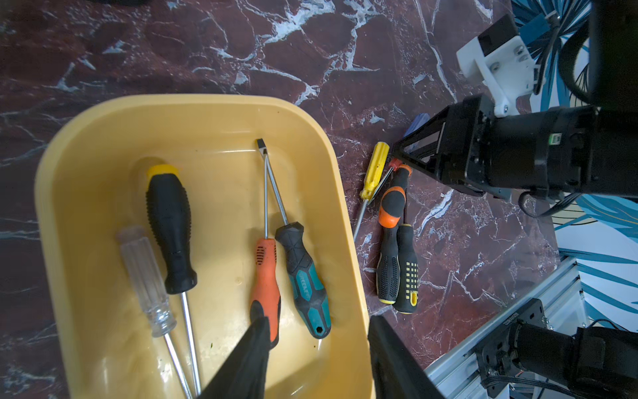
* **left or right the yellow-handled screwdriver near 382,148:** right
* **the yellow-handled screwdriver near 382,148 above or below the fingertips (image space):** above
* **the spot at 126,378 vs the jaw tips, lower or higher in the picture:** lower
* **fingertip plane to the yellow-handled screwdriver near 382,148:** 196 millimetres
